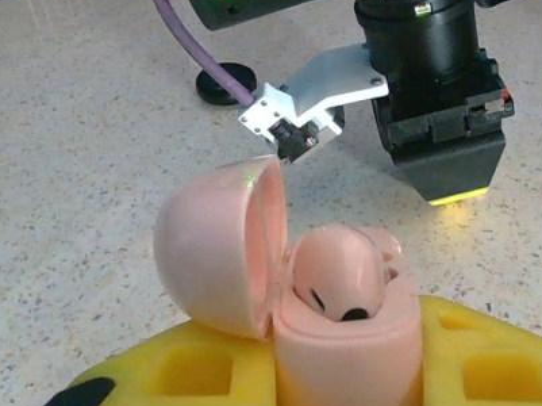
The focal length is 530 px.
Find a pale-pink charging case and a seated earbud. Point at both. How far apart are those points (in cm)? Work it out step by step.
Pale-pink charging case: pixel (349, 376), depth ≈ 6.2 cm
Seated earbud: pixel (339, 275), depth ≈ 6.8 cm
Difference across the image ≈ 1.1 cm
Depth difference = 6.8 - 6.2 = 0.6 cm
Distance = √(difference across the image² + depth difference²) = √(1.1² + 0.6²) = 1.3 cm
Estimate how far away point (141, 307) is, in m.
0.267
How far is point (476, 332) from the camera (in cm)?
7.3
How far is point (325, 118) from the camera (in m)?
0.277
